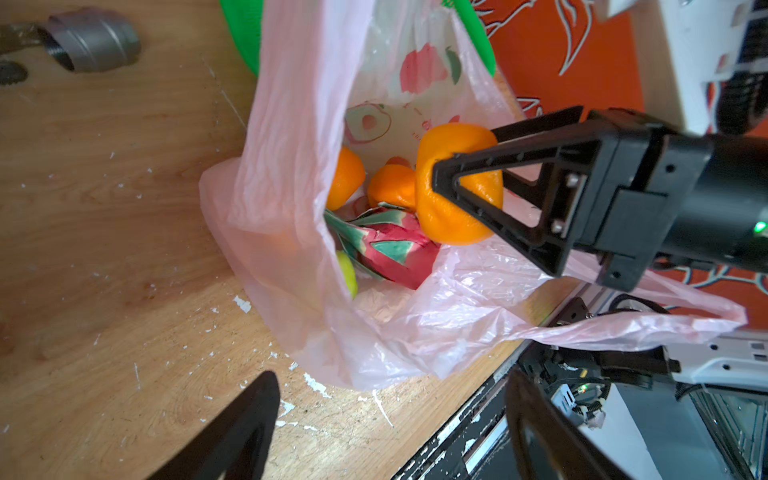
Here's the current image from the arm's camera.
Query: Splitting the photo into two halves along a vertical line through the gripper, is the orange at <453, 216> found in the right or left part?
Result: Right
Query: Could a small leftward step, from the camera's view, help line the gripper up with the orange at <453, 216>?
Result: No
